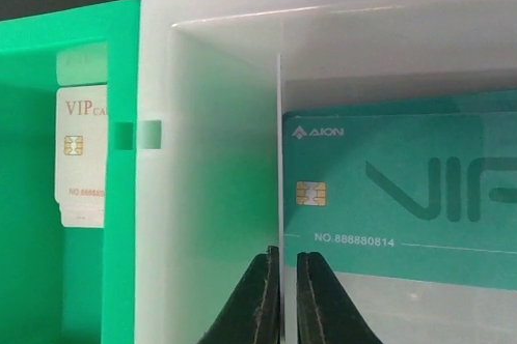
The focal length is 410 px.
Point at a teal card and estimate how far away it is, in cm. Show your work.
Position in the image: (444, 198)
Edge pixels: (421, 114), (424, 280)
Span in pixels = sqrt((424 - 421)**2 + (280 - 114)**2) = 166 px
Physical span ~ 5.4 cm
Depth = focal length * physical span / span in pixels = 410 * 5.4 / 166 = 13.3 cm
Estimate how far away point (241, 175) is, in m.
0.122
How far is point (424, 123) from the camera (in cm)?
13.3
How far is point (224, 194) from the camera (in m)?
0.113
